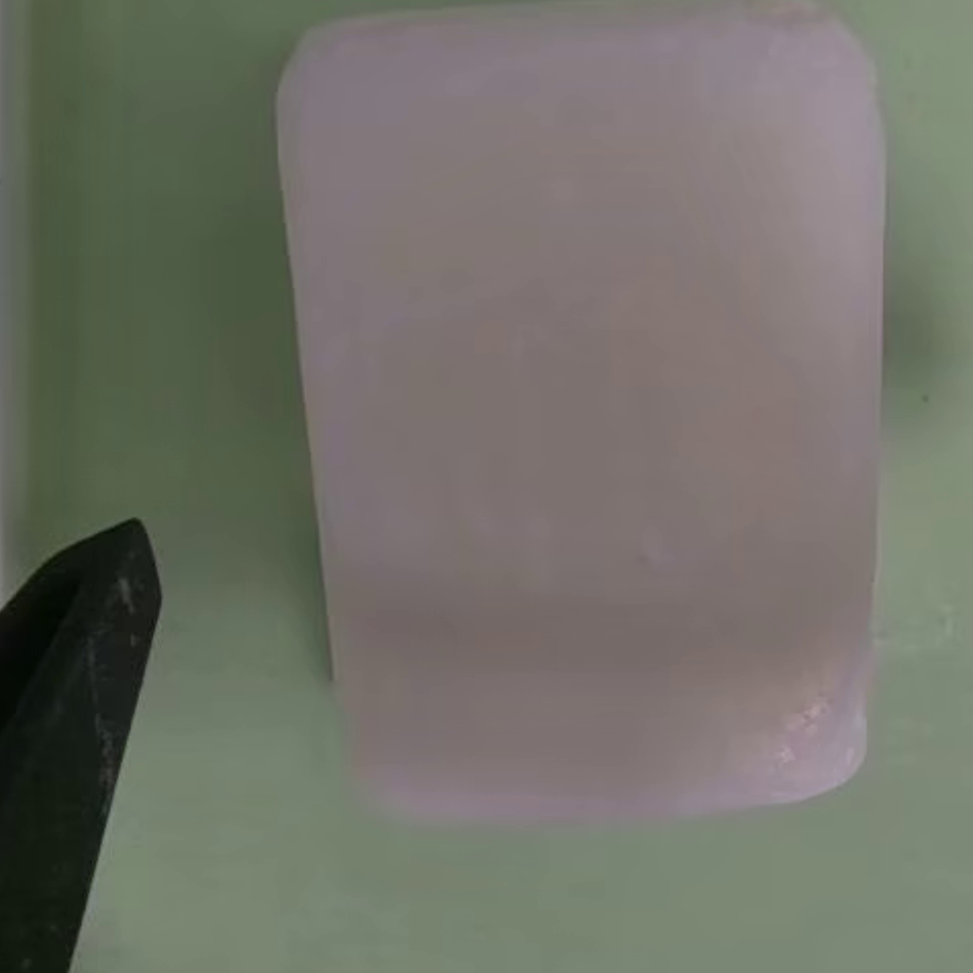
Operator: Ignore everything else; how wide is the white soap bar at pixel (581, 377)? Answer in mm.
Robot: It measures about 58mm.
